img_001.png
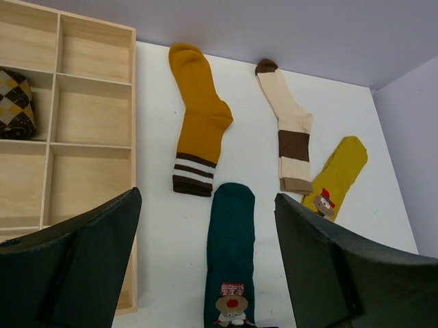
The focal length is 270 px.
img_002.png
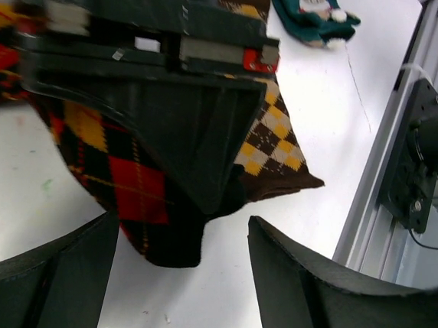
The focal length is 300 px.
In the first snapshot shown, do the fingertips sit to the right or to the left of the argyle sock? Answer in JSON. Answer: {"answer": "right"}
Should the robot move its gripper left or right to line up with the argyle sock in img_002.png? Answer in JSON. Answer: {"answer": "right"}
